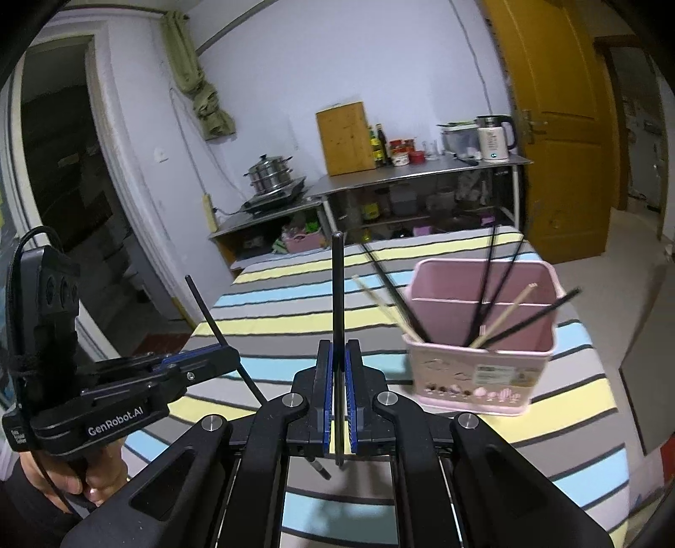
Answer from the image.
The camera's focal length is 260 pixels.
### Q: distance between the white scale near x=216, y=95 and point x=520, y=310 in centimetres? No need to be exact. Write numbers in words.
No white scale in view

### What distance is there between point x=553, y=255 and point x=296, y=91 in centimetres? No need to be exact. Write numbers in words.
One hundred ninety-seven centimetres

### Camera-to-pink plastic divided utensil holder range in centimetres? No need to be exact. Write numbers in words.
Twenty centimetres

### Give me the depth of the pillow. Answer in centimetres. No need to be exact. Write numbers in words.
Can't see any pillow

